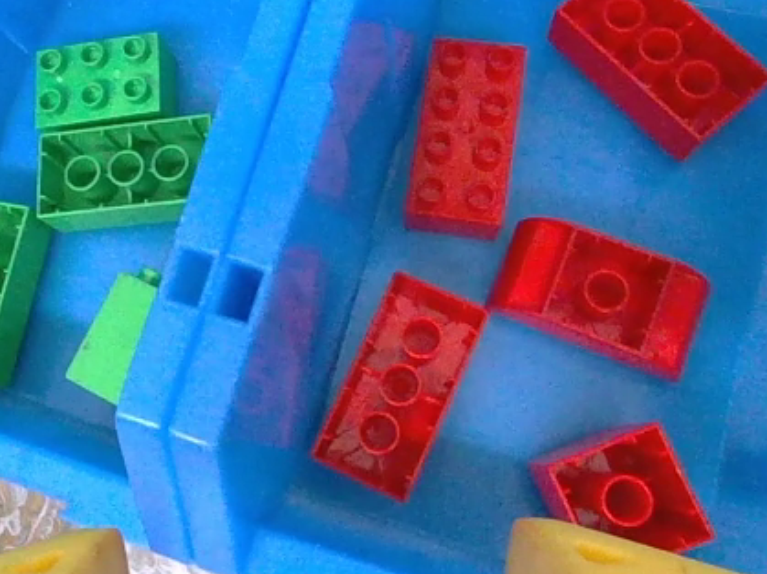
[request] If the gripper and the green lego at [118, 77] were listed in the camera's left-to-right order, would the green lego at [118, 77] come first?
[reply] yes
[request] Because of the green lego at [118, 77], which side of the frame is the safe lane, right or left?
[reply] right
